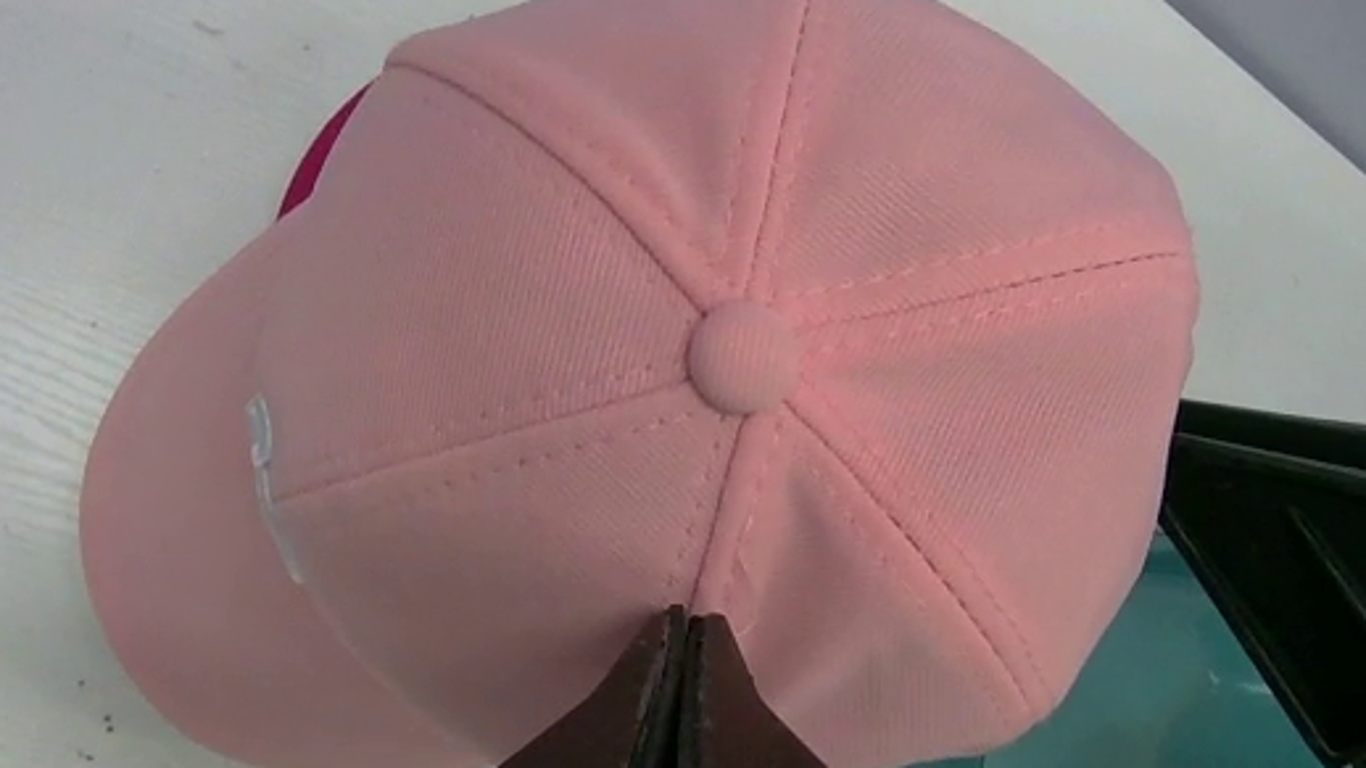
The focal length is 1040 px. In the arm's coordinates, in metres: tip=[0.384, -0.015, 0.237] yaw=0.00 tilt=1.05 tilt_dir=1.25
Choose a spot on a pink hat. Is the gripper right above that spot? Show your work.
Pink hat: pixel (731, 288)
Where the gripper would land: (401, 608)
Offset right in the picture ~ -0.001 m
Offset up in the picture ~ 0.047 m
Picture right, in the arm's axes = (cos(yaw), sin(yaw)) = (cos(0.00), sin(0.00)) = (1.000, 0.000)
Picture up, in the arm's axes = (-sin(yaw), cos(yaw)) = (0.000, 1.000)
Move = offset right * picture right + offset up * picture up = -0.001 * (1.000, 0.000) + 0.047 * (0.000, 1.000) = (-0.001, 0.047) m
Target = tip + move = (0.384, -0.015) + (-0.001, 0.047) = (0.383, 0.032) m
Distance to move = sqrt((-0.001)**2 + 0.047**2) = 0.047 m
Lined up (within 0.02 m)? 0.047 >= 0.02, so no
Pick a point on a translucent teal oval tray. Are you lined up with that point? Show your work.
Translucent teal oval tray: pixel (1166, 737)
Where the gripper would land: (401, 608)
Offset right in the picture ~ 0.369 m
Offset up in the picture ~ -0.062 m
Picture right, in the arm's axes = (cos(yaw), sin(yaw)) = (cos(0.00), sin(0.00)) = (1.000, 0.000)
Picture up, in the arm's axes = (-sin(yaw), cos(yaw)) = (0.000, 1.000)
Move = offset right * picture right + offset up * picture up = 0.369 * (1.000, 0.000) + (-0.062) * (0.000, 1.000) = (0.369, -0.062) m
Target = tip + move = (0.384, -0.015) + (0.369, -0.062) = (0.753, -0.077) m
Distance to move = sqrt(0.369**2 + (-0.062)**2) = 0.374 m
Lined up (within 0.02 m)? 0.374 >= 0.02, so no
